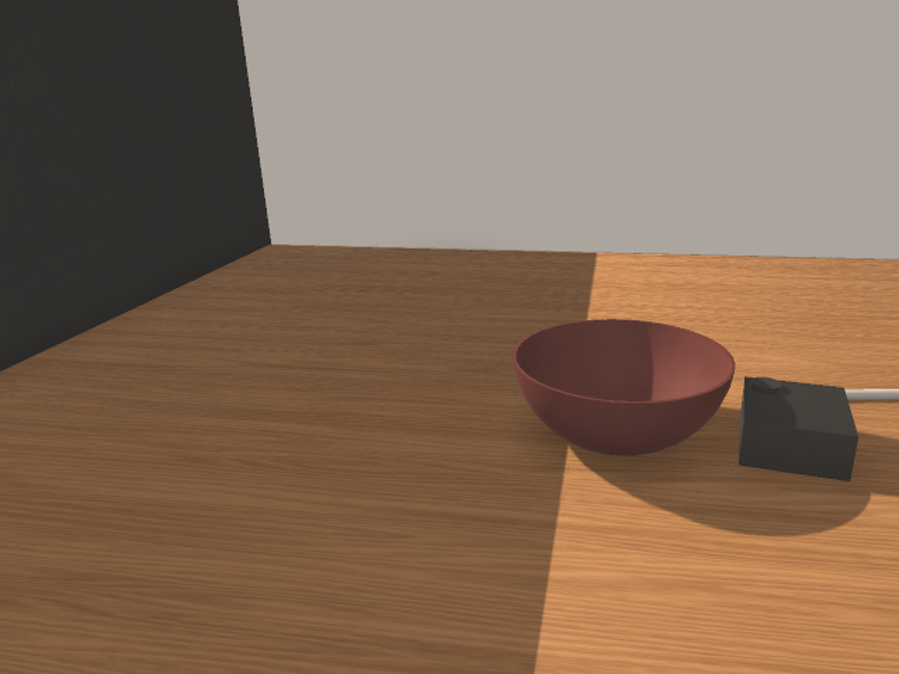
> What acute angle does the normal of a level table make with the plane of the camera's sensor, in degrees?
Around 21 degrees.
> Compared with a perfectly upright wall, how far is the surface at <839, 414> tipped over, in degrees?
Around 90 degrees.
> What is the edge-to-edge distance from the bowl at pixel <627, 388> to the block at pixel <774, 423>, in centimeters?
Around 2.0 cm.
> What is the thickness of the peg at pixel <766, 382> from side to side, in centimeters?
Around 2.7 cm.
